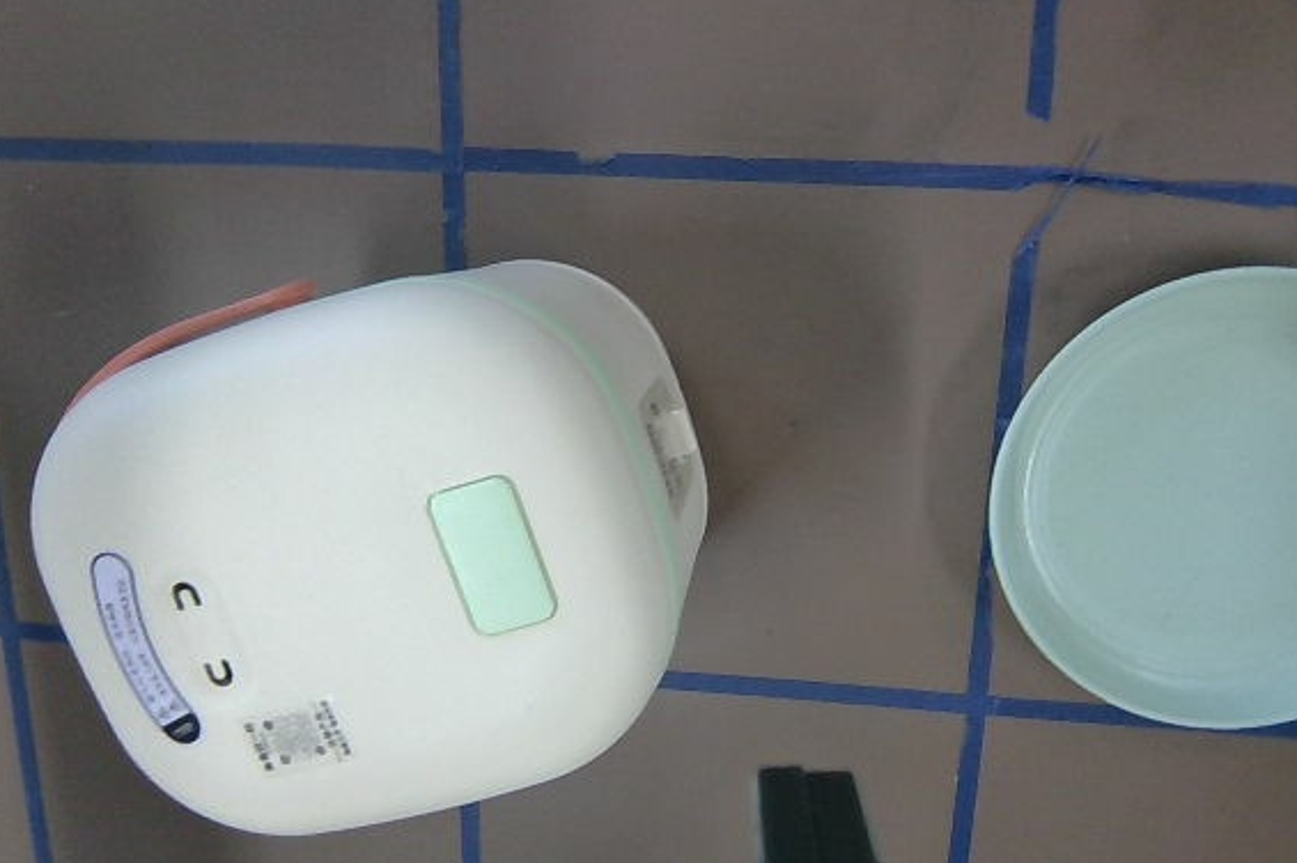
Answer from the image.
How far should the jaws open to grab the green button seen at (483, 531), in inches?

About 1.0 in.

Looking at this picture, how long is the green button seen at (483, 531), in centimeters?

About 4.4 cm.

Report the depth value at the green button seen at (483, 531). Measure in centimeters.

About 29.8 cm.

